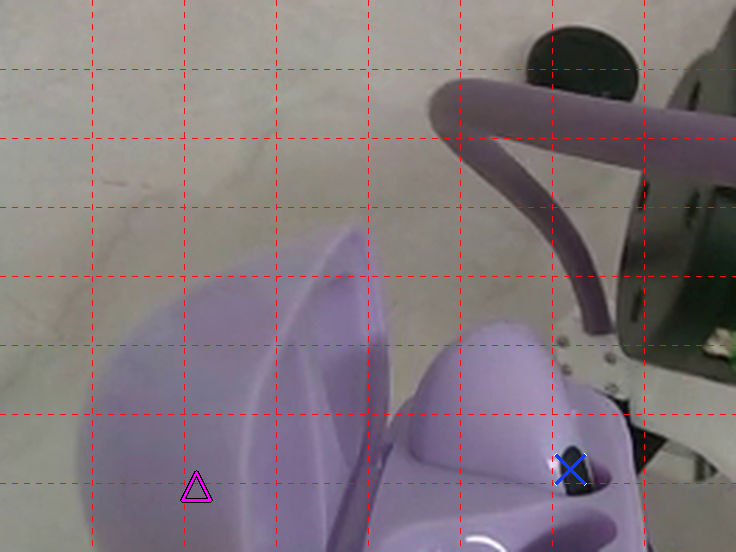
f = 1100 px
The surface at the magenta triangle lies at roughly 6.4cm from the camera.
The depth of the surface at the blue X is 8.2cm.
